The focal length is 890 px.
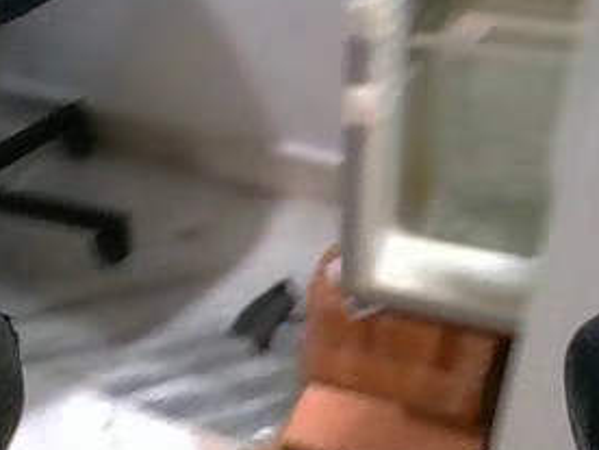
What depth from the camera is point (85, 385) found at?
111.9 centimetres

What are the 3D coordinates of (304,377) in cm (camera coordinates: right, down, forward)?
(0.6, 17.8, 102.7)

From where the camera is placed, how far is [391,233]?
0.94 metres

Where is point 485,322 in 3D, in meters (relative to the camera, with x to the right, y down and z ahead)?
(0.180, 0.097, 0.874)

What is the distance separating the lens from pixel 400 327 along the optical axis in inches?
36.62

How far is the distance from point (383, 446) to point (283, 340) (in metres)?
0.27

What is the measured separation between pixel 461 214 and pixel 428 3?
8.22 inches

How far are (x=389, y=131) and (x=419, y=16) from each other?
10.7cm

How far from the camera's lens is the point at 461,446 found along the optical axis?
958 mm

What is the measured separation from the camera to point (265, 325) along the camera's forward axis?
46.67 inches

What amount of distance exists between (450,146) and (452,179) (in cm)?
3.7

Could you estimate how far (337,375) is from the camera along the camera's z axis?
1005 mm

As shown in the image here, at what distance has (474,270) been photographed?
0.92 metres

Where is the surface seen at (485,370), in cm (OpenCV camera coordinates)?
(19.1, 15.1, 92.2)

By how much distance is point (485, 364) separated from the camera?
0.92 meters

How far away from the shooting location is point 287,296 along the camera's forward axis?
122.9 cm
